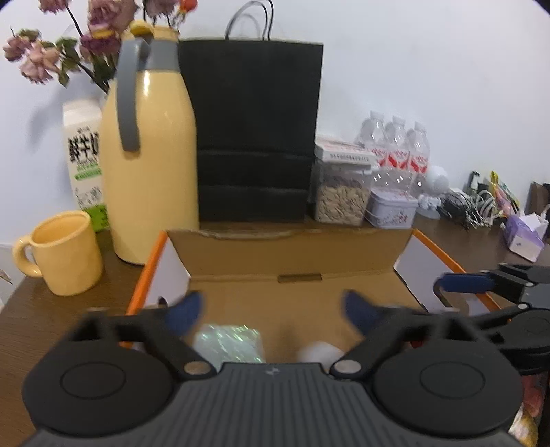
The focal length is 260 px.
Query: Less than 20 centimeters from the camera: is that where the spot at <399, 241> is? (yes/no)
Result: No
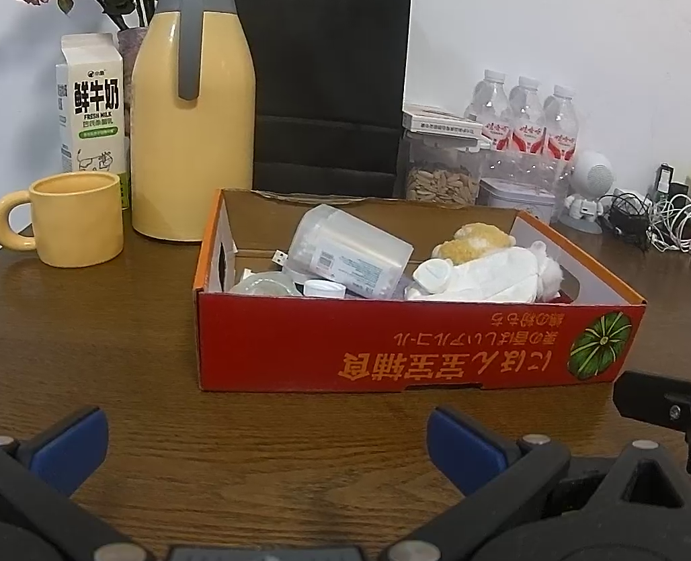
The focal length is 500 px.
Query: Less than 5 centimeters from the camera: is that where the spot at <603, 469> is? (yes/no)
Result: No
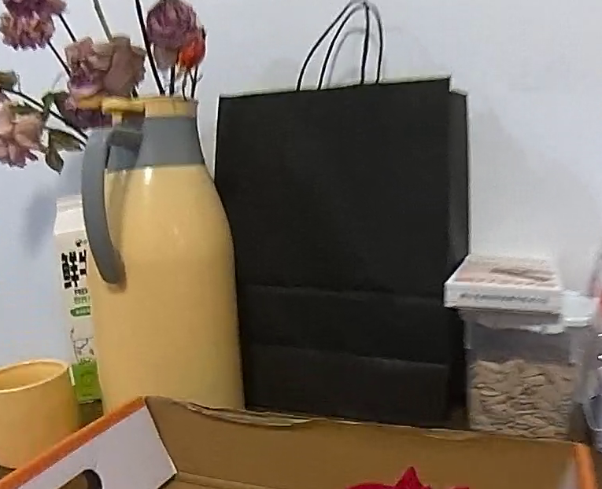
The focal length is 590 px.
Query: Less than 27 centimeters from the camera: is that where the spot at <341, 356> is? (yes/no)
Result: No
